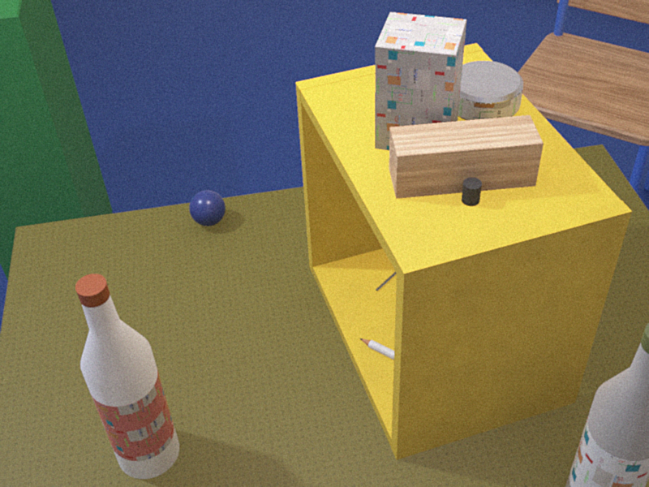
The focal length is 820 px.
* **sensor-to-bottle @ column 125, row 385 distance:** 85.9 centimeters.
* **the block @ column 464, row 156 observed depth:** 80.9 centimeters.
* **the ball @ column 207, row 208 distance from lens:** 126.4 centimeters.
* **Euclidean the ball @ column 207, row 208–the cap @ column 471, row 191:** 55.7 centimeters.
